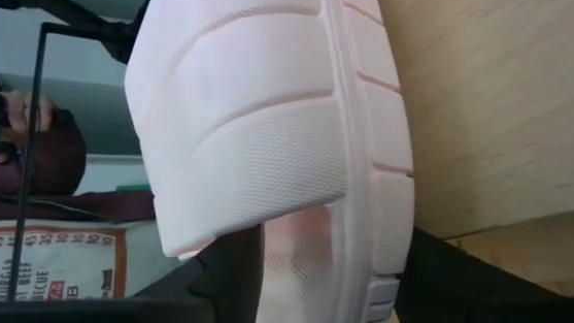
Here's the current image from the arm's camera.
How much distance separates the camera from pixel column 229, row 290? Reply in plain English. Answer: Pixel column 229, row 290 appears at a camera distance of 66 mm.
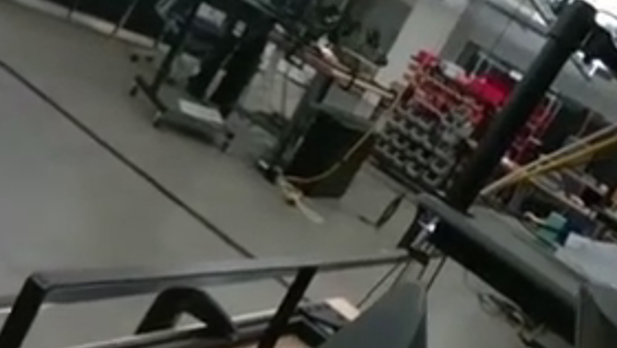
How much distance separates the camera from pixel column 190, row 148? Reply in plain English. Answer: Pixel column 190, row 148 appears at a camera distance of 4456 mm.
